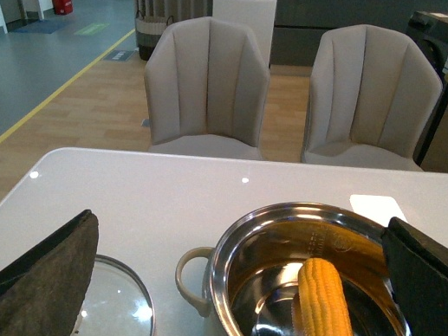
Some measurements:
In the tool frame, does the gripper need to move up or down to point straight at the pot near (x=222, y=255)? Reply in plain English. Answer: Move down.
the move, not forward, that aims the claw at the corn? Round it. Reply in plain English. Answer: 11 cm right and 22 cm down.
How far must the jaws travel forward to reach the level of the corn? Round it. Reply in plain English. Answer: The corn: 13 cm.
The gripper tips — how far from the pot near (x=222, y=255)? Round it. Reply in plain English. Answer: 29 cm in a straight line.
